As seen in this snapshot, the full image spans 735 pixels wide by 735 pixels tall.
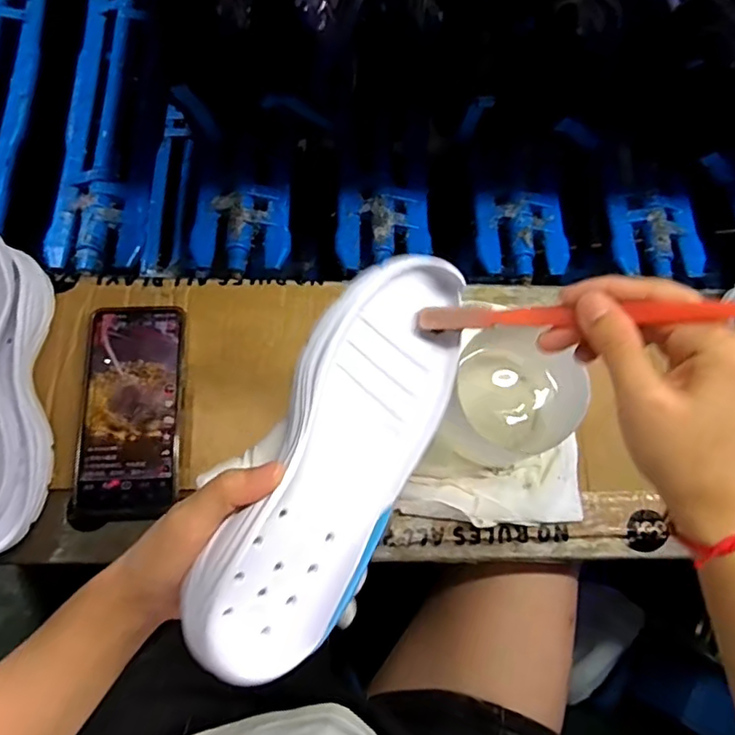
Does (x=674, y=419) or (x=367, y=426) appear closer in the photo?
(x=674, y=419)

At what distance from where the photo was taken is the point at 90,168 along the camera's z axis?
1.857 feet

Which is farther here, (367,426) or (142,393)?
(142,393)

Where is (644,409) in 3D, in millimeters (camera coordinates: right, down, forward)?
(121, 18, 245)

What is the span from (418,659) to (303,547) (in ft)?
0.905

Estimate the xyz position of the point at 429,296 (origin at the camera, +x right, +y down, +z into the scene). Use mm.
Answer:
(36, -41, 326)

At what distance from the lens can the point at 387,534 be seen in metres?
0.433

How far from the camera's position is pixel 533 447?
441 millimetres

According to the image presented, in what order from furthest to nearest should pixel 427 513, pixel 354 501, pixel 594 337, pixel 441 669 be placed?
pixel 441 669
pixel 427 513
pixel 354 501
pixel 594 337

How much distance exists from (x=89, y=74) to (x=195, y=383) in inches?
15.57

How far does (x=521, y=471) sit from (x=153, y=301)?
1.114ft

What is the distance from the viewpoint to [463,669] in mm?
477

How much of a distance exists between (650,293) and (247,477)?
208mm

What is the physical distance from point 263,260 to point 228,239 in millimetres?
38

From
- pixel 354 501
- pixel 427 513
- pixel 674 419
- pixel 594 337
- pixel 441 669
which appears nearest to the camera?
pixel 674 419

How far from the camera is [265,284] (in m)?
0.486

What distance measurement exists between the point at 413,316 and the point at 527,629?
303mm

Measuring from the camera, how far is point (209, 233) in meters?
0.548

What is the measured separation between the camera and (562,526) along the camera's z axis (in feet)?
1.445

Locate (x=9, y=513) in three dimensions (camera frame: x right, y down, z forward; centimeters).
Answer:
(-26.2, 10.7, 40.8)

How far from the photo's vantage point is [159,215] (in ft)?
2.471

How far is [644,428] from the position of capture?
0.247 m

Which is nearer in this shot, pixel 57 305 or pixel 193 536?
pixel 193 536
